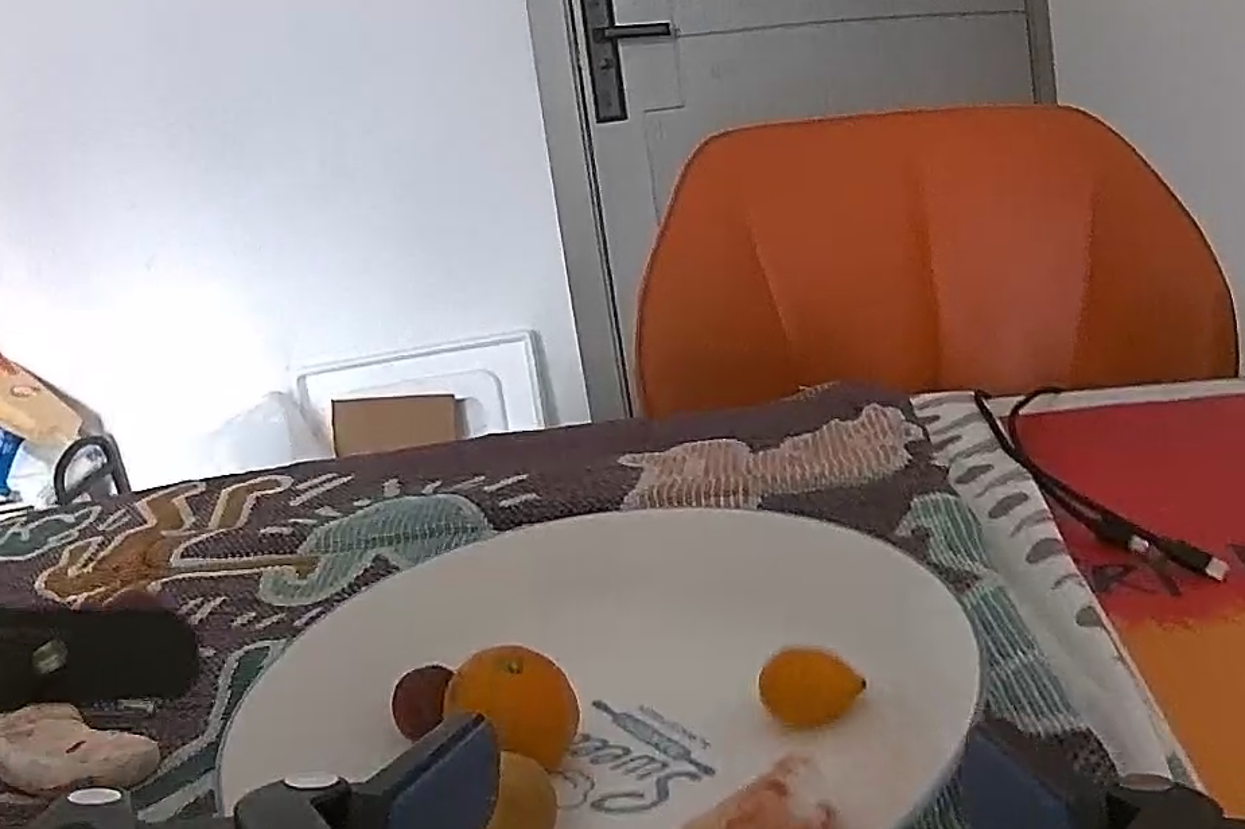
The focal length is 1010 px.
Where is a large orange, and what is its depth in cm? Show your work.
Position in the image: (518, 692)
Endpoints: (459, 667), (576, 731)
Span in the image = √((576 - 459)² + (731 - 667)²) = 133 px
Actual span ≈ 3.6 cm
Depth = focal length × actual span / span in the image = 1010 × 3.6 / 133 = 27.3 cm
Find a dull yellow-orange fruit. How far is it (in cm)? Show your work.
Position in the image: (810, 685)
Endpoints: (775, 654), (837, 716)
Span in the image = √((837 - 775)² + (716 - 654)²) = 88 px
Actual span ≈ 2.4 cm
Depth = focal length × actual span / span in the image = 1010 × 2.4 / 88 = 27.5 cm
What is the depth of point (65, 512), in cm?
56.6
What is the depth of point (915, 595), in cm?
28.3
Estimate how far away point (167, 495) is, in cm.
55.0
